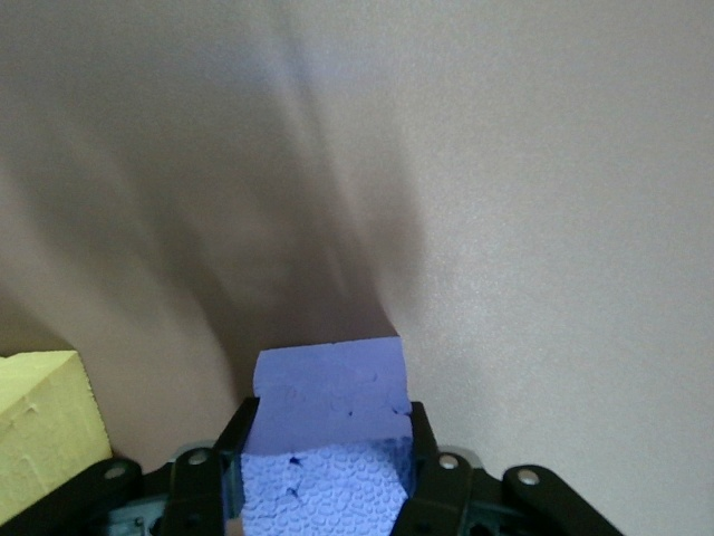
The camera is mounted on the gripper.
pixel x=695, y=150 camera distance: 15.4 centimeters
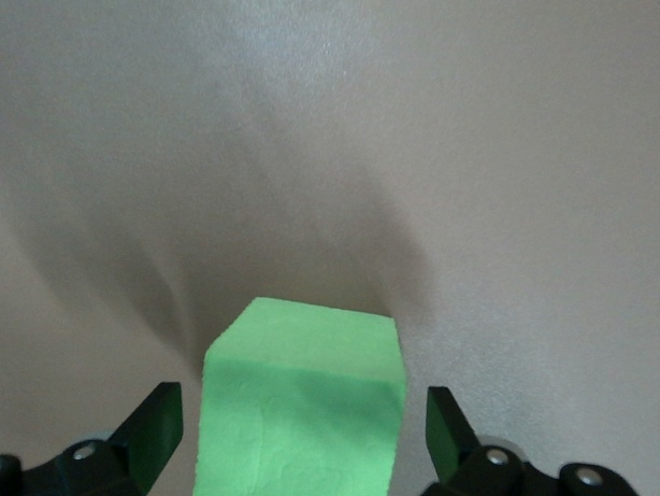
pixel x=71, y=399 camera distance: 18.8 centimeters
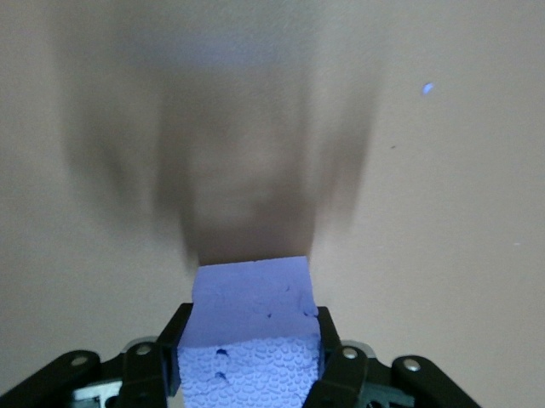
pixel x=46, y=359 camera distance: 19.9 centimeters
